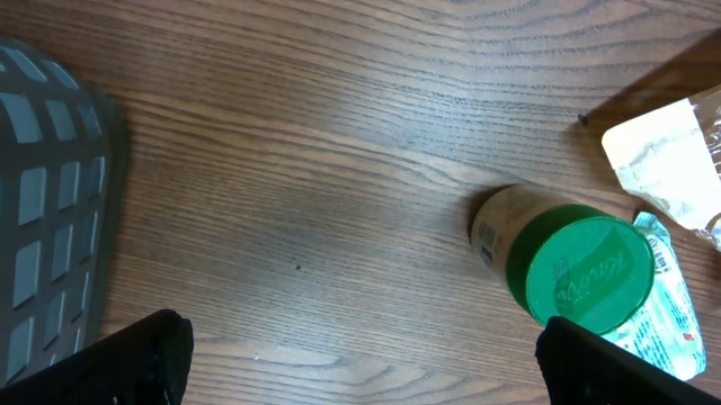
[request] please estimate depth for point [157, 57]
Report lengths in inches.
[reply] It's 8.9 inches away.
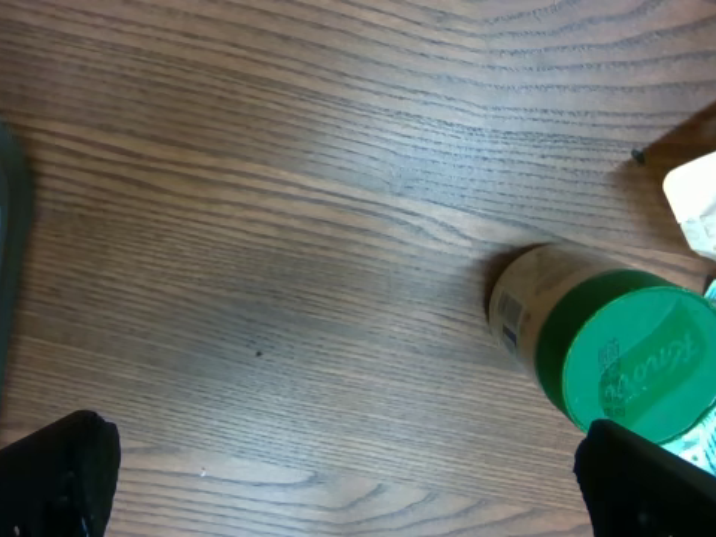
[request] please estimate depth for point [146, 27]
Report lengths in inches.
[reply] It's 8.6 inches away.
